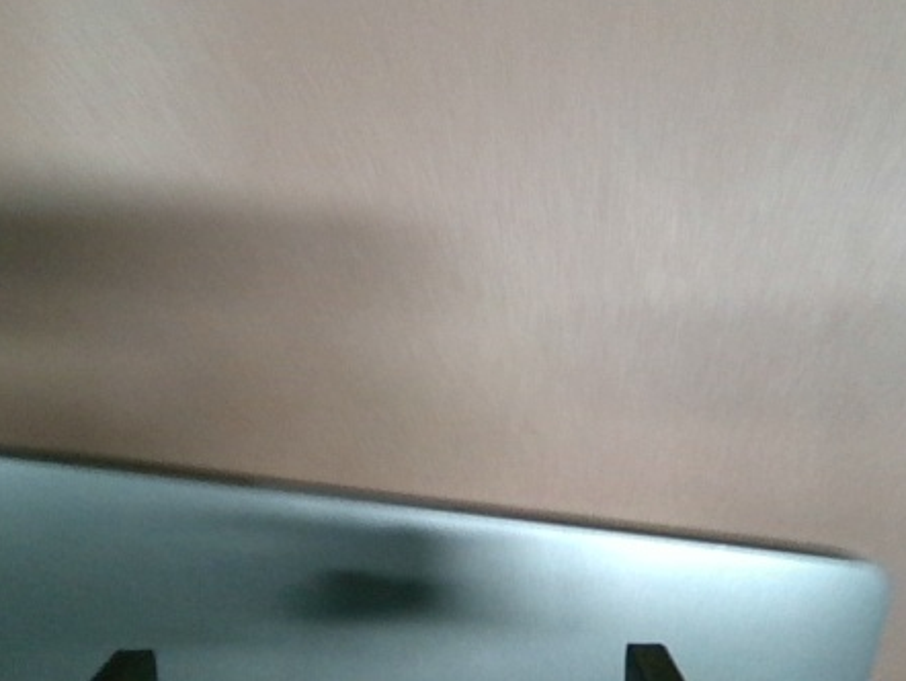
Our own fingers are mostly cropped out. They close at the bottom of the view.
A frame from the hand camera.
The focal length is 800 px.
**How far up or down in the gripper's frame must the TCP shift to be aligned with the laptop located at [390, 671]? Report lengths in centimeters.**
2.7 down

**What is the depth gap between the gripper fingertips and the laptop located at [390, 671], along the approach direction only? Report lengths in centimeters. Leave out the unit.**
5.2

